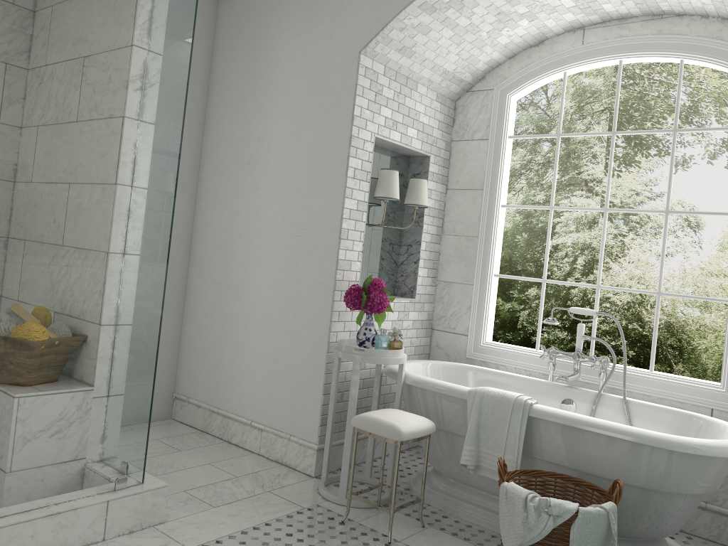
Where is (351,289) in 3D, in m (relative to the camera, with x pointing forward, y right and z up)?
(3.90, -0.08, -0.27)

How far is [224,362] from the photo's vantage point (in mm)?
4650

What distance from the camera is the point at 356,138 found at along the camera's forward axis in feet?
13.4

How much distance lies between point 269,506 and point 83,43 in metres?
2.55

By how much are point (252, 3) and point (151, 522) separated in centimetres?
363

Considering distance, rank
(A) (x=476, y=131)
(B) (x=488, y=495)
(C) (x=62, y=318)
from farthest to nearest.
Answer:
(A) (x=476, y=131) → (B) (x=488, y=495) → (C) (x=62, y=318)

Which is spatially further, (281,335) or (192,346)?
(192,346)

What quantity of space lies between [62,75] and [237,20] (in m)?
2.44

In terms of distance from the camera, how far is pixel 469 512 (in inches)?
142

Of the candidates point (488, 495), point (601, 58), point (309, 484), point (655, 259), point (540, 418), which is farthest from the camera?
point (655, 259)

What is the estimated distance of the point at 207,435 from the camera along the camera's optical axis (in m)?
4.66

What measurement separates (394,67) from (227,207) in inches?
63.5

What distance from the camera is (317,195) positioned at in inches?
165

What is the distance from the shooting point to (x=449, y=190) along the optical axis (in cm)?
497

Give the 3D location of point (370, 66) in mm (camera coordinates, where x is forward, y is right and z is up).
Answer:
(4146, 40, 1185)

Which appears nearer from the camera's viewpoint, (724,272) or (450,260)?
(450,260)

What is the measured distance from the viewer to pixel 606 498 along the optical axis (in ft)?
9.37

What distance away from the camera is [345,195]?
405cm

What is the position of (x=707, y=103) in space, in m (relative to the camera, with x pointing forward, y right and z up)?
(8.51, 4.65, 1.93)

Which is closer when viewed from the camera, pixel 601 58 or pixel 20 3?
pixel 20 3

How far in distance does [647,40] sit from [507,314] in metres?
6.44

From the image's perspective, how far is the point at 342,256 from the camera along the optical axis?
4.07 m

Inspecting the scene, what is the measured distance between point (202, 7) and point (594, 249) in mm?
6662
